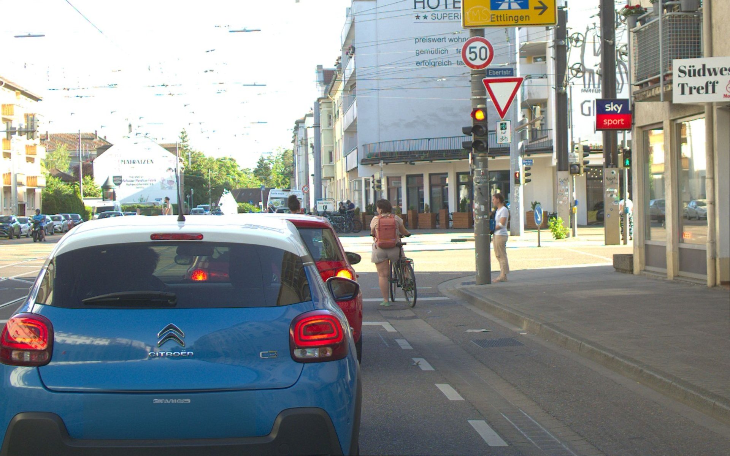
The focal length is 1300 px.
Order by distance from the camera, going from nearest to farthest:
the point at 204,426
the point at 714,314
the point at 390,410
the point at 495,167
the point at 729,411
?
the point at 204,426 < the point at 729,411 < the point at 390,410 < the point at 714,314 < the point at 495,167

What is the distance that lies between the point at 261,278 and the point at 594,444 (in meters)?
3.52

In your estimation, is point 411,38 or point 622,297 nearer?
point 622,297

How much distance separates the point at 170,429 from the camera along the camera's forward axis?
5519 mm

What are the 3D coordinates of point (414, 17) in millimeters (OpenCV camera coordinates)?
(2940, -11623, 73886)

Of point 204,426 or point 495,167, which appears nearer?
point 204,426

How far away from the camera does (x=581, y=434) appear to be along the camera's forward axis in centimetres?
886

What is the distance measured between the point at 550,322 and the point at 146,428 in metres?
10.4

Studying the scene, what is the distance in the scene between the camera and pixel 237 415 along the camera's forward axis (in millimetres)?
5494

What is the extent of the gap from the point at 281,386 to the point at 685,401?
513 cm

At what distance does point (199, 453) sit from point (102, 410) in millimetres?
446

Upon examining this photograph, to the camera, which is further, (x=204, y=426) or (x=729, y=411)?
(x=729, y=411)

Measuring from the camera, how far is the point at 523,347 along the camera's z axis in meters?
14.1

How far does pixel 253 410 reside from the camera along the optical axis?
5554mm

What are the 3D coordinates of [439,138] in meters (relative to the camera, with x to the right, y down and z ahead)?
(4.36, -4.78, 74.03)

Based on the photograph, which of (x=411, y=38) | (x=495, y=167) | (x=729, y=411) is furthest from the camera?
(x=411, y=38)

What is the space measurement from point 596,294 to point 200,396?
1408cm

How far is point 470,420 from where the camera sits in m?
9.51

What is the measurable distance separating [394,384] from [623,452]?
3.55m

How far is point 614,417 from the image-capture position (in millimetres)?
9413

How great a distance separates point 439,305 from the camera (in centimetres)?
2033

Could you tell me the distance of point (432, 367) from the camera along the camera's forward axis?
12695mm

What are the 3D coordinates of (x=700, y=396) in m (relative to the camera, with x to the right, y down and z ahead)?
(2.50, 1.27, 9.62)
